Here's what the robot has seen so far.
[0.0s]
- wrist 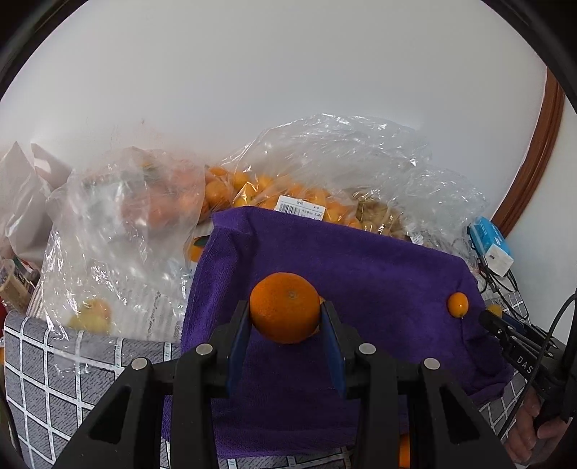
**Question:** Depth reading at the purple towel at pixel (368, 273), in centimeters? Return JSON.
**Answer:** {"value_cm": 24.5}

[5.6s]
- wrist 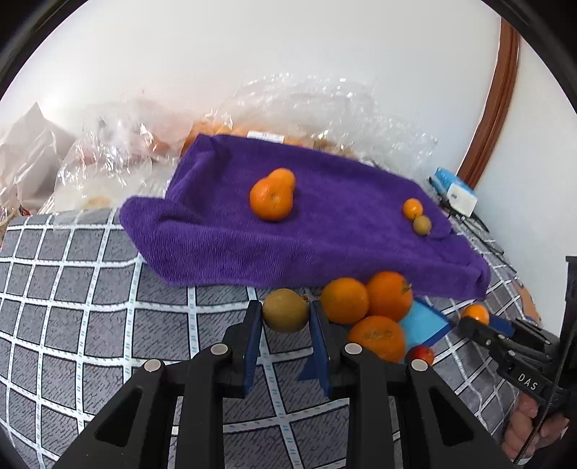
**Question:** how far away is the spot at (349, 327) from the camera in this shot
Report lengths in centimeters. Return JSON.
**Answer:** {"value_cm": 14.1}

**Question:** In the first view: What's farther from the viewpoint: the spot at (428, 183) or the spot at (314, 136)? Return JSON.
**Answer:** {"value": "spot at (428, 183)"}

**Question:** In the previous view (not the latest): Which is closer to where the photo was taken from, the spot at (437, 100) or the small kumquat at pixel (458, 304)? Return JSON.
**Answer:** {"value": "small kumquat at pixel (458, 304)"}

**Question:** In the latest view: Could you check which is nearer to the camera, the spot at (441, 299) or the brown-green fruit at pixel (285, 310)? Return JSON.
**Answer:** {"value": "brown-green fruit at pixel (285, 310)"}

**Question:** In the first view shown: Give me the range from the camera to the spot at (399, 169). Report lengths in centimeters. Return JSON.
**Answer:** {"value_cm": 29.8}

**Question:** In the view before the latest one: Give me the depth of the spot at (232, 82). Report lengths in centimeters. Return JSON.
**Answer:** {"value_cm": 23.1}

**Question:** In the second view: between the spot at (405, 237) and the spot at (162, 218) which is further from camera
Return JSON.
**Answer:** {"value": "spot at (405, 237)"}

